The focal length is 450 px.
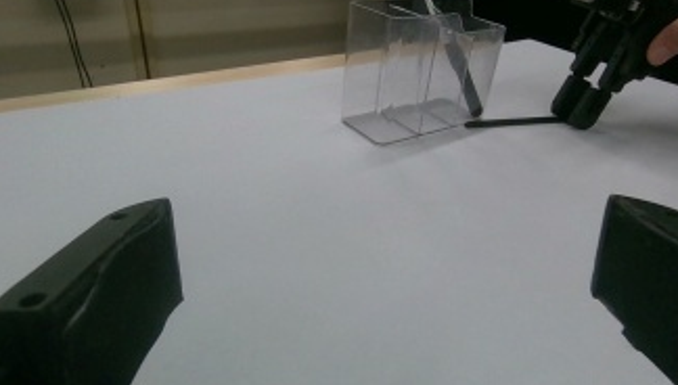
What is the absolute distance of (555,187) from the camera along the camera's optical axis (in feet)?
1.08

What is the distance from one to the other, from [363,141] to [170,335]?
0.721 ft

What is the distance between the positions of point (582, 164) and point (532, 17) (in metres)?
0.97

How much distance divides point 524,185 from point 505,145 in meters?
0.06

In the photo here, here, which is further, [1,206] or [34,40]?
[34,40]

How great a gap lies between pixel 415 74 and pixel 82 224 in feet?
0.81

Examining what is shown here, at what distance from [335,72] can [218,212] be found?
0.28 meters

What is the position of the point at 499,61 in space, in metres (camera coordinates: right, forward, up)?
(0.206, 0.579, 0.169)

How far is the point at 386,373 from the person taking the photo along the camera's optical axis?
0.19 meters

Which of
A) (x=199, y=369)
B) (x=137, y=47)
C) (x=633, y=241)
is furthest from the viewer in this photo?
(x=137, y=47)

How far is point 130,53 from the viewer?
1.36m

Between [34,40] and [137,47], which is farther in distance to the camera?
[137,47]

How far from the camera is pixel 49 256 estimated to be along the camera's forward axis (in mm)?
233

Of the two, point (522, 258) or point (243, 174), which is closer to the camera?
point (522, 258)

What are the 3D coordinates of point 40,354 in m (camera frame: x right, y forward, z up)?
(-0.038, 0.057, -0.021)

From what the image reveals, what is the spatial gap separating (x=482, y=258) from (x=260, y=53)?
1.49 m

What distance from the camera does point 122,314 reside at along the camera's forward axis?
7.1cm

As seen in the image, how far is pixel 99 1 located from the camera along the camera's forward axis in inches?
49.24

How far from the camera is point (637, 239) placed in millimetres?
81

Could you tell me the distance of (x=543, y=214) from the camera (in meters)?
0.30

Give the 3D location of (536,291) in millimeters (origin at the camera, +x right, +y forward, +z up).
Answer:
(104, 238, -52)

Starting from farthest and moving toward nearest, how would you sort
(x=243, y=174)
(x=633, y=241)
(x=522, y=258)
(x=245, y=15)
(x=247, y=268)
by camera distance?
(x=245, y=15), (x=243, y=174), (x=522, y=258), (x=247, y=268), (x=633, y=241)

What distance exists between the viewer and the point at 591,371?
0.20 metres
